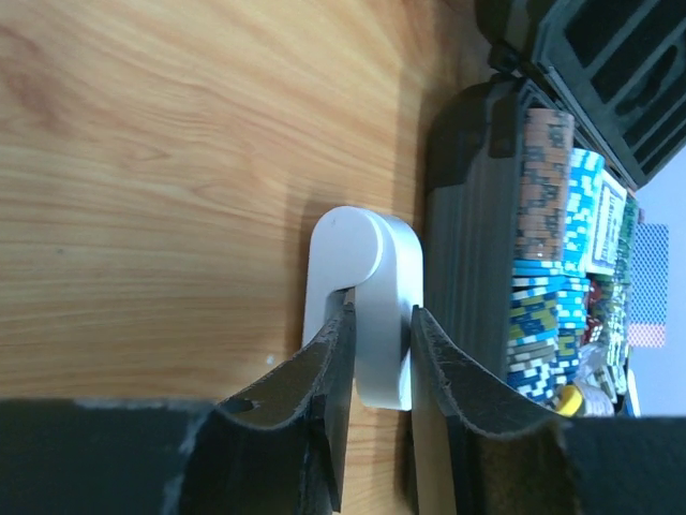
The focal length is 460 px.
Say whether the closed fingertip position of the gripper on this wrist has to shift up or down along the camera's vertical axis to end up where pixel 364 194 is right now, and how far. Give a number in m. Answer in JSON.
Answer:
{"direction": "up", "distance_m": 0.044}

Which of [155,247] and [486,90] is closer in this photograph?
[155,247]

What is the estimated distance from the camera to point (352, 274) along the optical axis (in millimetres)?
146

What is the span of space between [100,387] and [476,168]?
0.154 metres

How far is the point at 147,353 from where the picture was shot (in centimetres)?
12.2

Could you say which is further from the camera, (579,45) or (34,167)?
(579,45)

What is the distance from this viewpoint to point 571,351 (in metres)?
0.231

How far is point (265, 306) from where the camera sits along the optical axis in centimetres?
15.0

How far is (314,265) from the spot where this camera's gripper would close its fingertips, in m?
0.027

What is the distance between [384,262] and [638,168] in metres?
0.342

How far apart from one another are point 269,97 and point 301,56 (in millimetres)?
22

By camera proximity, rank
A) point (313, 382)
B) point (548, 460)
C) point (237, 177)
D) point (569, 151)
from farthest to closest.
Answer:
point (569, 151) → point (237, 177) → point (313, 382) → point (548, 460)

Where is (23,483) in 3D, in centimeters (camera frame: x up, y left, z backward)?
(-1.5, 2.1, -3.3)

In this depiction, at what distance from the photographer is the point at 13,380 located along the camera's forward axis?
0.101 metres

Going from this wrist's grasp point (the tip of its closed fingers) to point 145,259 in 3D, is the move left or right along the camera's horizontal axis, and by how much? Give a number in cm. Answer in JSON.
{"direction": "left", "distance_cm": 6.2}

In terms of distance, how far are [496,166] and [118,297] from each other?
14.4 cm

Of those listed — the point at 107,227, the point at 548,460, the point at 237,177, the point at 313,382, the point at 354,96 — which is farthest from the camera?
the point at 354,96

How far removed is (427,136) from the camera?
220mm

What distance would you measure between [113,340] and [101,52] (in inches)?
2.65

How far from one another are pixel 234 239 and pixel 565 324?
179 millimetres

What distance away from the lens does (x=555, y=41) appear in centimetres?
18.6

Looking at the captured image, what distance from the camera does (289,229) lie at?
15.7cm

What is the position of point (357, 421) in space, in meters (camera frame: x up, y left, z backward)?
(-0.066, -0.006, -0.187)

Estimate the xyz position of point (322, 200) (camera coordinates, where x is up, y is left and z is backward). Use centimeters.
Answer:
(2.1, 0.7, -16.8)

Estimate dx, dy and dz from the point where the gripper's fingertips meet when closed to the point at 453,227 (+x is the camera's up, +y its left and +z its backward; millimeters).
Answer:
(32, -35, -48)

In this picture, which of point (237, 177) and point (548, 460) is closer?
point (548, 460)

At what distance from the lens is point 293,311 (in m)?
0.160
